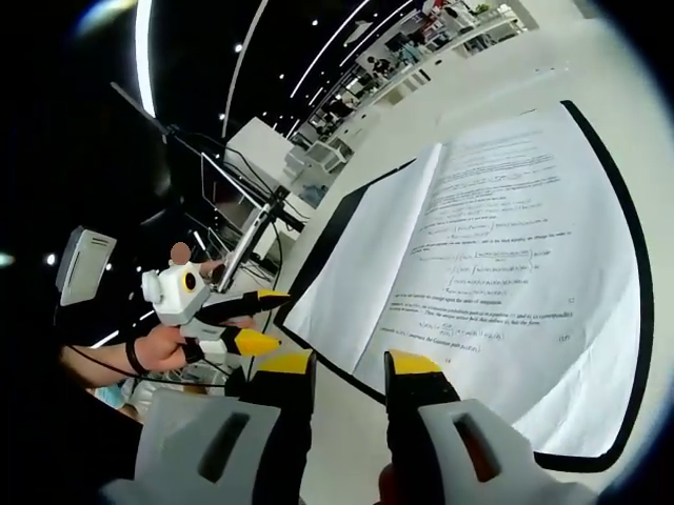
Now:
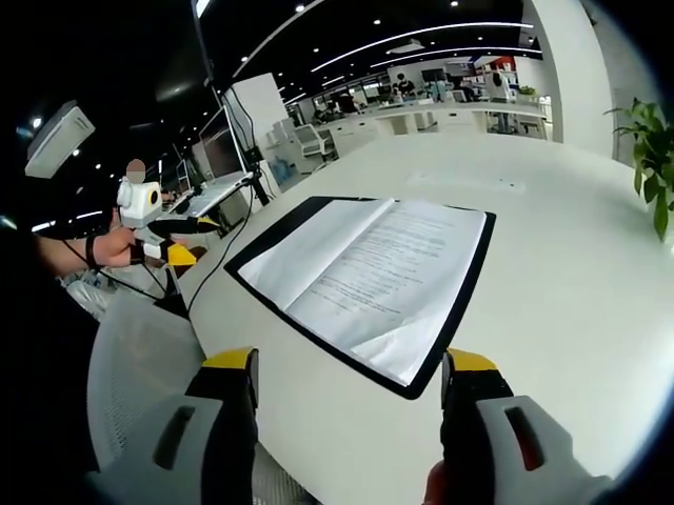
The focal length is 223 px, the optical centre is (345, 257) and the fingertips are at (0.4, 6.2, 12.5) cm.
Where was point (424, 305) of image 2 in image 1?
[604, 273]
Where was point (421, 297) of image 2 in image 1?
[589, 259]
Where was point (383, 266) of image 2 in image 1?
[490, 235]
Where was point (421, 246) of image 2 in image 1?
[524, 176]
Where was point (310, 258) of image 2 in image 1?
[370, 266]
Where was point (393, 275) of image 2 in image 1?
[514, 242]
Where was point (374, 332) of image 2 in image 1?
[539, 383]
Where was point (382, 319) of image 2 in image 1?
[542, 343]
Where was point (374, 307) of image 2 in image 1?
[514, 323]
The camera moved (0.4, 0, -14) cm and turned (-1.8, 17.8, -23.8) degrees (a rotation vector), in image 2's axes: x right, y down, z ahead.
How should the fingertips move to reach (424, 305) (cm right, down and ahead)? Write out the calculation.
In image 1: (604, 273)
Lens distortion: too large to triangulate
Depth ≈ 22.4 cm
Right of the camera ≈ 8.4 cm
Down from the camera ≈ 5.1 cm
Offset = (right, down, depth) − fingertips = (8.4, 5.1, 22.4) − (0.4, 6.2, 12.5) = (8.0, -1.1, 9.9) cm
Is that point where the fingertips would close? no
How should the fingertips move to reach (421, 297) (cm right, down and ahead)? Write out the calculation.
In image 1: (589, 259)
Lens distortion: too large to triangulate
Depth ≈ 23.4 cm
Right of the camera ≈ 8.4 cm
Down from the camera ≈ 4.4 cm
Offset = (right, down, depth) − fingertips = (8.4, 4.4, 23.4) − (0.4, 6.2, 12.5) = (8.0, -1.8, 10.9) cm
Is that point where the fingertips would close? no
